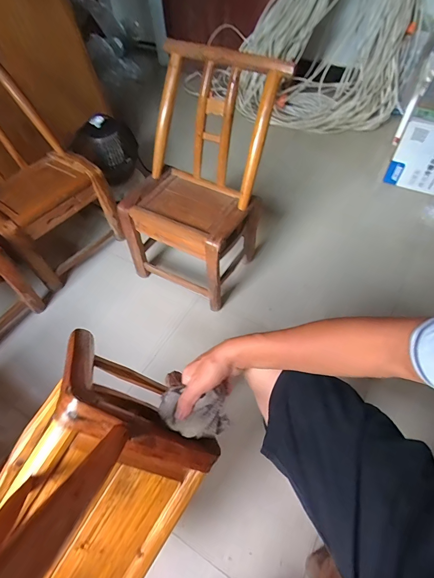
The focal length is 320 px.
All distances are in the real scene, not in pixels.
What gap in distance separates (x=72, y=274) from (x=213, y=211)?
608 mm

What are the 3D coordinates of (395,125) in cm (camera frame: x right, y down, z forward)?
(98.8, -90.3, 177.7)

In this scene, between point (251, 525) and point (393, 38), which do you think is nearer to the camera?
point (251, 525)

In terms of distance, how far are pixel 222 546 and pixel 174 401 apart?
489mm

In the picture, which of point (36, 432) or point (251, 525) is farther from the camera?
point (251, 525)

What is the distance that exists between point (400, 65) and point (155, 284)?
157.4 centimetres

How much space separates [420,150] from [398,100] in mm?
516

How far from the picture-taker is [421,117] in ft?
4.251

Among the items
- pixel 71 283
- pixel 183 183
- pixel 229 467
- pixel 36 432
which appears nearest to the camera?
pixel 36 432

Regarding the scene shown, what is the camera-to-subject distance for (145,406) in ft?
1.714

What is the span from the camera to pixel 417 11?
138.3 cm

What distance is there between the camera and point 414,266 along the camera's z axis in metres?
1.386

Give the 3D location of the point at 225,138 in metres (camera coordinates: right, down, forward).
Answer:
(0.027, -0.449, 0.956)

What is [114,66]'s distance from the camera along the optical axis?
2.160 metres

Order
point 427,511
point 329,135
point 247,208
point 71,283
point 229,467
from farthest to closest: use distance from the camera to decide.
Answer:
point 329,135 → point 71,283 → point 247,208 → point 229,467 → point 427,511

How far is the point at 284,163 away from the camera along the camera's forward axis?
1.915m

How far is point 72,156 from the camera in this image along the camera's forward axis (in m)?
1.110

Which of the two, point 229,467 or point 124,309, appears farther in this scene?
point 124,309

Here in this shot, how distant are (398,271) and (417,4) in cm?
109.3

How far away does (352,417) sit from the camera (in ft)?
1.521

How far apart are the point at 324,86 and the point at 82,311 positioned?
180.0 centimetres

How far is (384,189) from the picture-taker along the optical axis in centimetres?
154.9

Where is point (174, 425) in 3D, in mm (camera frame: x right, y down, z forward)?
(-65, 208, 489)
